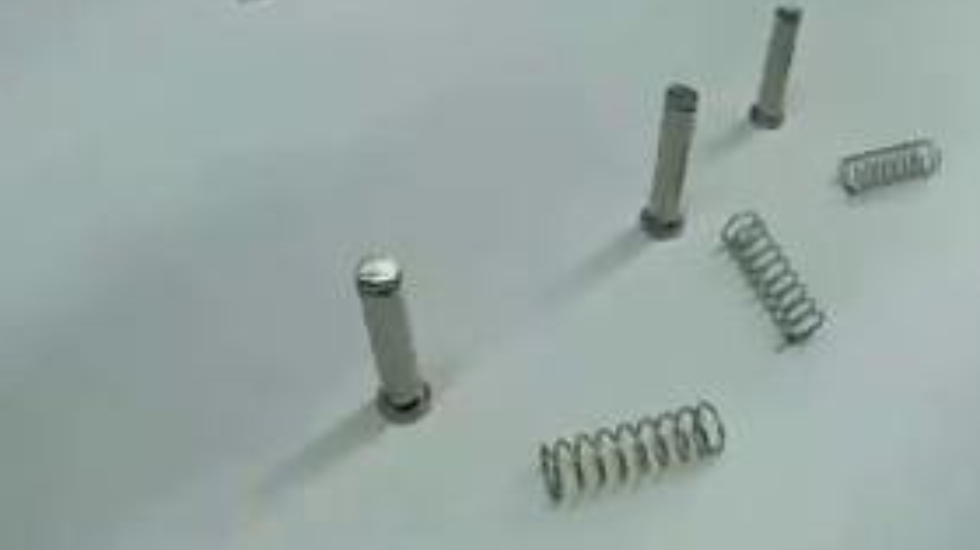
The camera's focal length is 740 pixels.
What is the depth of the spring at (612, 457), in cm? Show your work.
True span ≈ 5.5 cm
Endpoints: (544, 476), (724, 428)
Span in pixels = √((724 - 544)² + (476 - 428)²) = 186 px
Depth = focal length × true span / span in pixels = 740 × 5.5 / 186 = 21.9 cm
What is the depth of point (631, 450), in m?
0.209
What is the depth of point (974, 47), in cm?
37.9
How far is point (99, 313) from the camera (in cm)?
25.0
